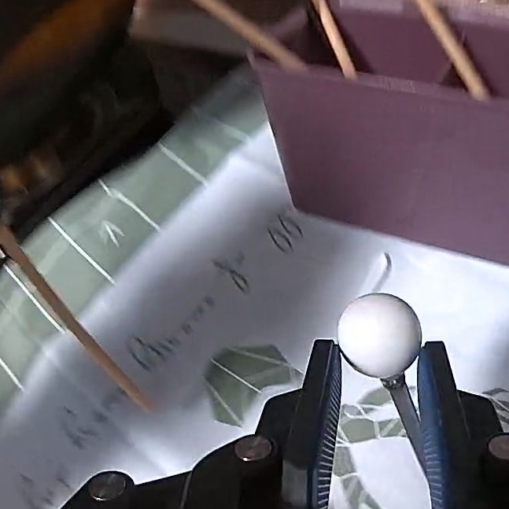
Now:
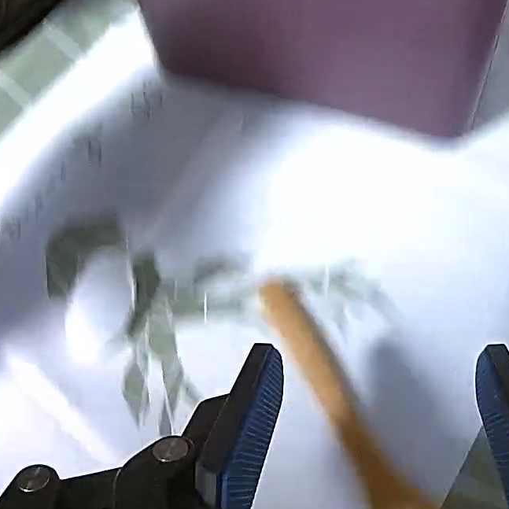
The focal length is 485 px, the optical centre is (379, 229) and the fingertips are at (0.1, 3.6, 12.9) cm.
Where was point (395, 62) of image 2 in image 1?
out of view
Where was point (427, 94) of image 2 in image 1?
out of view
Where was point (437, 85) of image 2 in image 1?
out of view
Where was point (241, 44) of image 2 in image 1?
[377, 190]
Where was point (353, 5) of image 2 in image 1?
[493, 170]
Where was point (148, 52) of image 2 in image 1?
[282, 186]
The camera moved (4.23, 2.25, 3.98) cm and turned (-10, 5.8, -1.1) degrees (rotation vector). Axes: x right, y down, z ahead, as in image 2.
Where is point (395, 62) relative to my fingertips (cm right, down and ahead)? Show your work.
Same point in image 1: out of view, so can't triangulate
Estimated depth: about 19.0 cm
Right of the camera: about 0.7 cm
Down from the camera: about -6.9 cm
From the fingertips = (right, down, depth) - fingertips = (0.7, -6.9, 19.0) - (0.1, 3.6, 12.9) = (0.6, -10.5, 6.1) cm
Between the fingers? no
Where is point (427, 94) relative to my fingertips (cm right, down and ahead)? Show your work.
Same point in image 1: out of view, so can't triangulate
Estimated depth: about 19.8 cm
Right of the camera: about 2.0 cm
Down from the camera: about -5.7 cm
From the fingertips = (right, down, depth) - fingertips = (2.0, -5.7, 19.8) - (0.1, 3.6, 12.9) = (1.9, -9.3, 6.9) cm
Between the fingers? no
